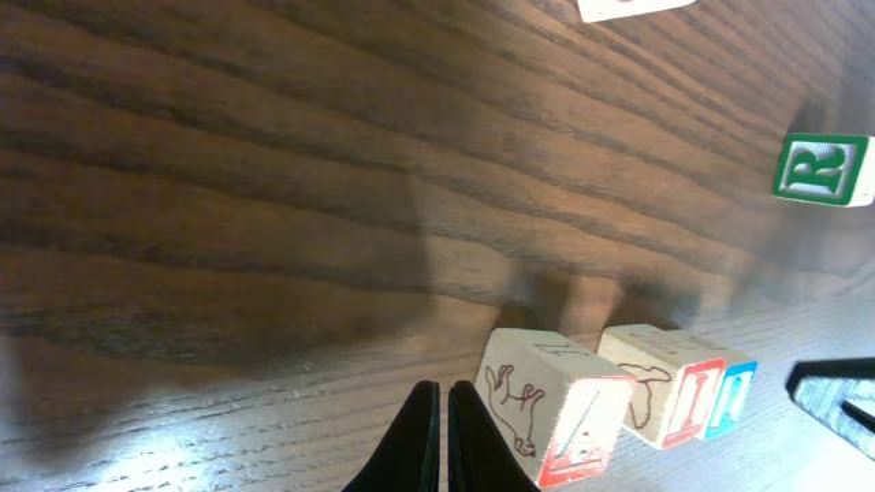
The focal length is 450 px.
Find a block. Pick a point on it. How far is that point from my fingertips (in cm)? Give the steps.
Where the fingertips would meet: pixel (436, 403), depth ~ 9.5 cm
Block: pixel (825, 176), depth ~ 19.1 cm
Forward = object depth - fingertip depth = 19.1 - 9.5 = 9.6 cm
Right of the fingertips ~ 16.7 cm
Down from the fingertips ~ -6.4 cm
Distance = sqrt(forward**2 + right**2 + down**2) = sqrt(9.6**2 + 16.7**2 + (-6.4)**2) = 20.3 cm
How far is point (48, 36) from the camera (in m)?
0.06
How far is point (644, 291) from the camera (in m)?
0.17
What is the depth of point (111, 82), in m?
0.07
